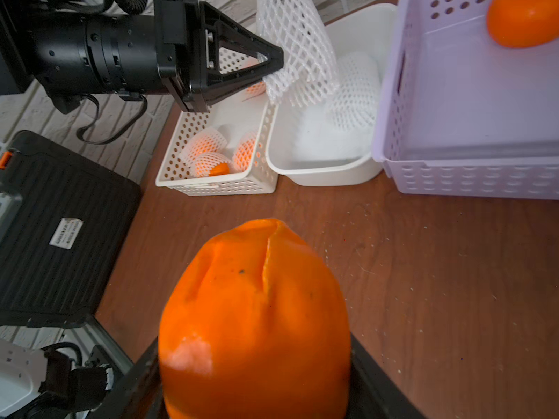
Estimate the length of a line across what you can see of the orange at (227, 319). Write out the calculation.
Actual span: about 5.7 cm
Edge pixels: (161, 319), (347, 319)
Apparent span = 347 - 161 = 186 px
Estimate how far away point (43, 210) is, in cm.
51.0
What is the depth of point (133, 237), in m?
0.61
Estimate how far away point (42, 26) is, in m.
0.18
